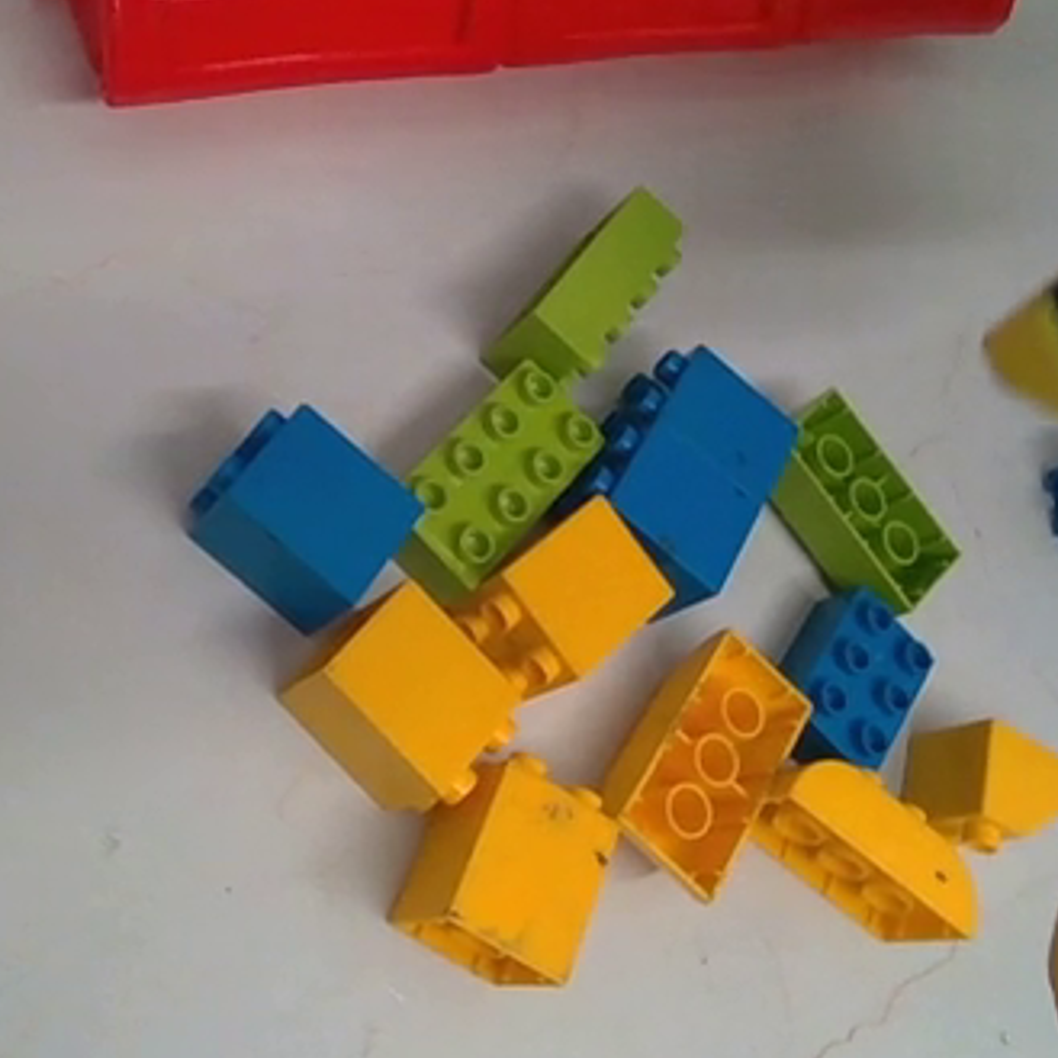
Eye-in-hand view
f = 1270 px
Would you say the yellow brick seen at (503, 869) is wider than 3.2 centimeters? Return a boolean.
true
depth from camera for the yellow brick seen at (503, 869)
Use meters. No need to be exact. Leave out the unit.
0.27
